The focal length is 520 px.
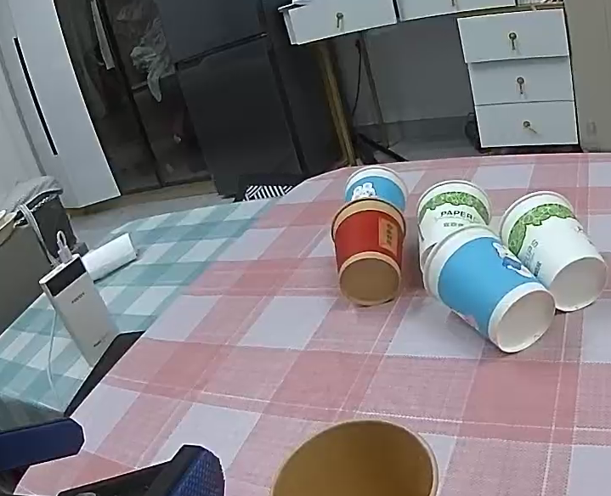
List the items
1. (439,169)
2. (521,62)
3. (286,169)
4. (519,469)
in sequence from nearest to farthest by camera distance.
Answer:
(519,469) → (439,169) → (521,62) → (286,169)

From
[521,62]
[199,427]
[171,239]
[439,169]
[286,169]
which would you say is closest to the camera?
[199,427]

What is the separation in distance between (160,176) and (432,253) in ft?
9.713

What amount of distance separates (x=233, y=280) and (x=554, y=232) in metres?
0.378

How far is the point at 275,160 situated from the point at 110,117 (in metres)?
1.442

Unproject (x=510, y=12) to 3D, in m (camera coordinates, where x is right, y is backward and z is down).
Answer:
(0.637, -1.535, -0.817)

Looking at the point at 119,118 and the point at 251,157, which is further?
the point at 119,118

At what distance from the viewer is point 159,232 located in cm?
128.9

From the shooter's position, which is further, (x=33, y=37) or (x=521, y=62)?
(x=33, y=37)

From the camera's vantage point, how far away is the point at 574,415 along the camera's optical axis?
291 millimetres

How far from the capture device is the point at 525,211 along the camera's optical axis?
16.26 inches

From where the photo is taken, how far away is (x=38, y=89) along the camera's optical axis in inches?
133.19

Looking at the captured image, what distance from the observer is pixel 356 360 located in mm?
421

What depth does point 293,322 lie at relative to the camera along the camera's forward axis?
503 millimetres

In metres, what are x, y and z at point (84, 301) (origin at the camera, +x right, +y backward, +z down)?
(-0.343, -0.750, 0.071)

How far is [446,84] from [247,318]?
2022 mm

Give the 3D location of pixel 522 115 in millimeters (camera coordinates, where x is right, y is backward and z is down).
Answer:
(748, -1710, -494)

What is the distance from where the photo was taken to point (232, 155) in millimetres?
2535

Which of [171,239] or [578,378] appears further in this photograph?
[171,239]

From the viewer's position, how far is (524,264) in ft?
1.297

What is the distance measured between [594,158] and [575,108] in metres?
1.139

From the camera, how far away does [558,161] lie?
25.47 inches

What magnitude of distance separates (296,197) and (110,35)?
2.695 meters
